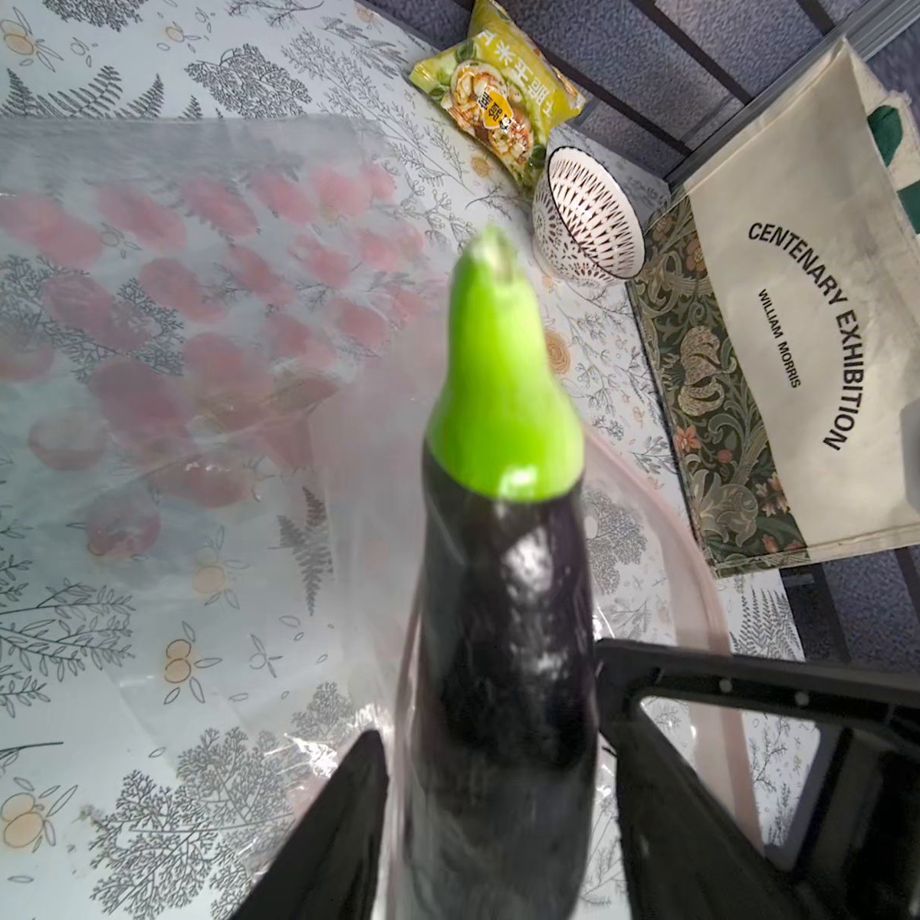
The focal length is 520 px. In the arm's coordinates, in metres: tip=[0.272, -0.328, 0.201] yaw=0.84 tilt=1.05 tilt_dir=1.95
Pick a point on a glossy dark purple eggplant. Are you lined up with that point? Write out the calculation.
Glossy dark purple eggplant: pixel (510, 606)
Where the gripper would land if lowered straight down: (495, 749)
Error right in the image ≈ -0.021 m (measured parallel to the ground, though from here the point appears right of the landing spot)
Error up in the image ≈ 0.019 m
Image right, in the arm's axes = (cos(yaw), sin(yaw)) = (cos(0.84), sin(0.84)) = (0.667, 0.745)
Image up, in the arm's axes = (-sin(yaw), cos(yaw)) = (-0.745, 0.667)
Move = error right × image right + error up × image up = -0.021 × (0.667, 0.745) + 0.019 × (-0.745, 0.667) = (-0.028, -0.003) m
Target = tip + move = (0.272, -0.328) + (-0.028, -0.003) = (0.244, -0.331) m
Distance to move = √((-0.028)² + (-0.003)²) = 0.028 m
Lined up (within 0.02 m)? 0.028 ≥ 0.02, so no
